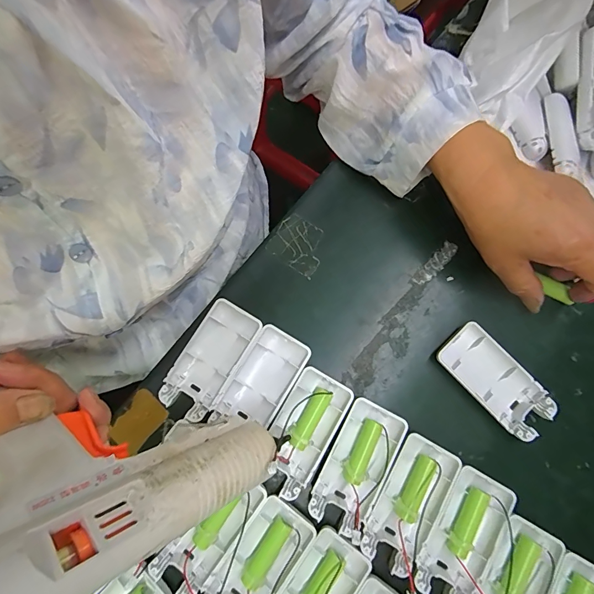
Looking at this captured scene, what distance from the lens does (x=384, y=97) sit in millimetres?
292

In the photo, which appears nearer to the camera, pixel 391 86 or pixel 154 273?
pixel 154 273

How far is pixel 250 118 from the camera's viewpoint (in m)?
0.231

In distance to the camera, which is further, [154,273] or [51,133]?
[154,273]

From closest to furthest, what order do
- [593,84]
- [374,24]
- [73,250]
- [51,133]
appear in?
[51,133] < [73,250] < [374,24] < [593,84]

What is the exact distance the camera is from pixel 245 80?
0.710 feet

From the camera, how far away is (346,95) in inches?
11.86

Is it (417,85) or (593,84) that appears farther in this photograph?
(593,84)

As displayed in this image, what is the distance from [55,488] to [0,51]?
7.71 inches

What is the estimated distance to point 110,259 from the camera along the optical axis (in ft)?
0.809

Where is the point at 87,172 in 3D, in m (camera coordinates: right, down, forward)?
(-0.114, -0.068, 0.200)

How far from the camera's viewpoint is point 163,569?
0.271 m

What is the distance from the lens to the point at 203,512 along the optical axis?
0.207 m

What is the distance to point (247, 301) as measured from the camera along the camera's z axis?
314mm

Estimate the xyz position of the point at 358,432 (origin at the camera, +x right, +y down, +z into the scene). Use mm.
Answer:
(50, 111, 300)

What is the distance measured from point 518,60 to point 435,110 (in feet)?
0.343

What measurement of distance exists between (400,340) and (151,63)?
0.855 feet

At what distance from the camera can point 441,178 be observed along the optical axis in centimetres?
28.5

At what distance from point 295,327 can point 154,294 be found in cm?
11.9

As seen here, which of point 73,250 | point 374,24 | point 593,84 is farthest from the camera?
point 593,84

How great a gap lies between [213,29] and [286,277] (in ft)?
0.604

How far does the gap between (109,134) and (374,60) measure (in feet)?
0.694

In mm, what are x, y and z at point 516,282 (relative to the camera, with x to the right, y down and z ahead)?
(176, -11, 297)
